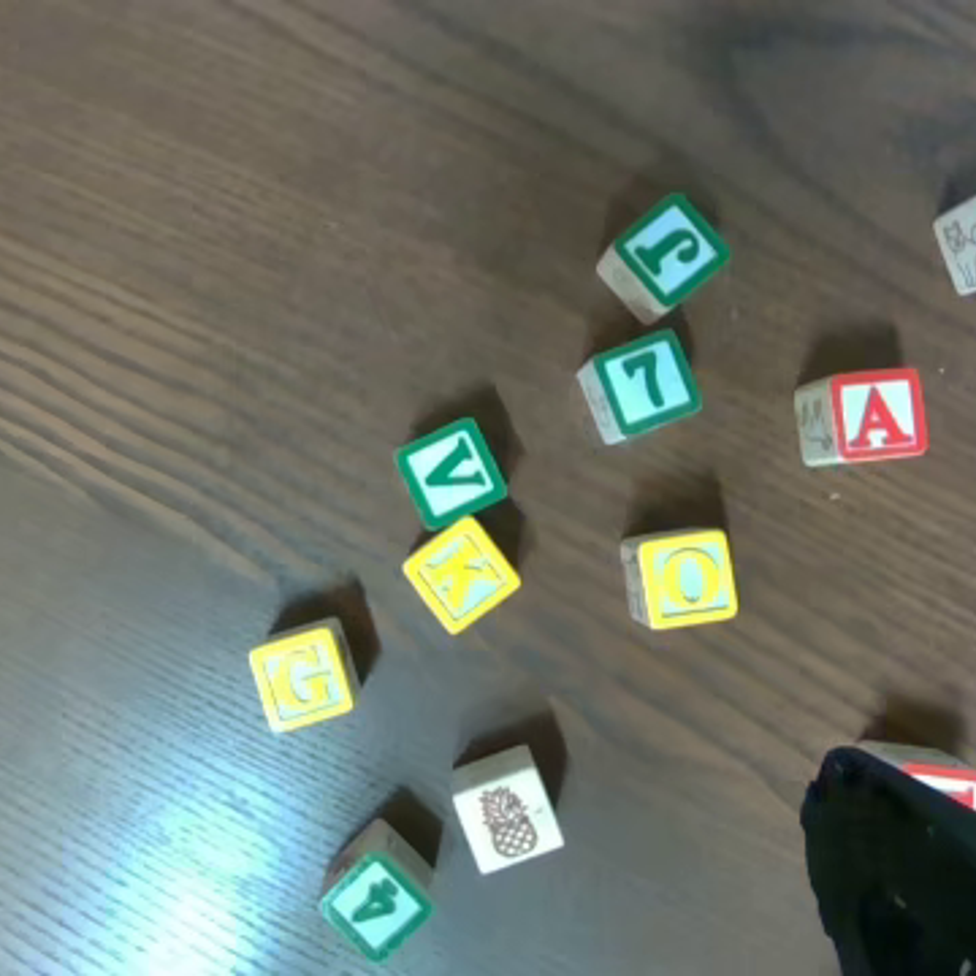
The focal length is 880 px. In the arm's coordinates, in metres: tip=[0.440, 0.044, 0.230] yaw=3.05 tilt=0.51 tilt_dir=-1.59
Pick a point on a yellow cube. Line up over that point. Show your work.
Yellow cube: at (459, 570)
Spot straight below the gripper: (394, 611)
Gap right in the image ≈ 0.023 m
Gap up in the image ≈ 0.016 m
Image right, in the arm's axes = (cos(yaw), sin(yaw)) = (cos(3.05), sin(3.05)) = (-0.996, 0.091)
Image up, in the arm's axes = (-sin(yaw), cos(yaw)) = (-0.091, -0.996)
Move = gap right * image right + gap up * image up = 0.023 * (-0.996, 0.091) + 0.016 * (-0.091, -0.996) = (-0.024, -0.014) m
Goal = tip + move = (0.440, 0.044) + (-0.024, -0.014) = (0.416, 0.030) m
Distance to move = sqrt((-0.024)^2 + (-0.014)^2) = 0.028 m
Lined up to begin with (within 0.02 m)? 0.028 >= 0.02, so no
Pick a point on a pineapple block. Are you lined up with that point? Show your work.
Pineapple block: at (502, 801)
Spot straight below the gripper: (394, 611)
Gap right in the image ≈ 0.038 m
Gap up in the image ≈ -0.061 m
Image right, in the arm's axes = (cos(yaw), sin(yaw)) = (cos(3.05), sin(3.05)) = (-0.996, 0.091)
Image up, in the arm's axes = (-sin(yaw), cos(yaw)) = (-0.091, -0.996)
Move = gap right * image right + gap up * image up = 0.038 * (-0.996, 0.091) + (-0.061) * (-0.091, -0.996) = (-0.032, 0.064) m
Goal = tip + move = (0.440, 0.044) + (-0.032, 0.064) = (0.408, 0.108) m
Distance to move = sqrt((-0.032)^2 + 0.064^2) = 0.072 m
Lined up (within 0.02 m)? 0.072 >= 0.02, so no
